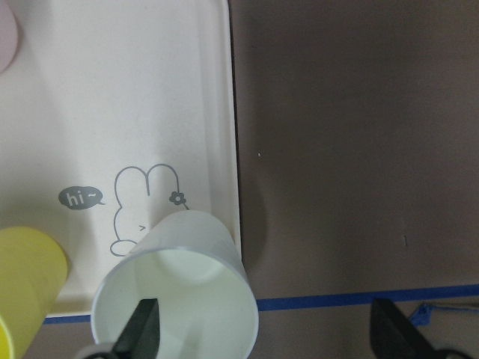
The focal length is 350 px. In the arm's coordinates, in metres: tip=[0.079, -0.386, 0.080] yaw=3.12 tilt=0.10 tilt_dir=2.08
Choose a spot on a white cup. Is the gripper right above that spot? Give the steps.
White cup: at (185, 265)
Spot straight below the gripper: (254, 240)
Error right in the image ≈ -0.049 m
Error up in the image ≈ -0.016 m
Image right, in the arm's axes = (cos(yaw), sin(yaw)) = (cos(3.12), sin(3.12)) = (-1.000, 0.022)
Image up, in the arm's axes = (-sin(yaw), cos(yaw)) = (-0.022, -1.000)
Move = error right * image right + error up * image up = -0.049 * (-1.000, 0.022) + (-0.016) * (-0.022, -1.000) = (0.049, 0.015) m
New position = tip + move = (0.079, -0.386) + (0.049, 0.015) = (0.128, -0.371) m
Distance to move = sqrt(0.049^2 + 0.015^2) = 0.051 m
Lined up (within 0.02 m)? 0.051 >= 0.02, so no
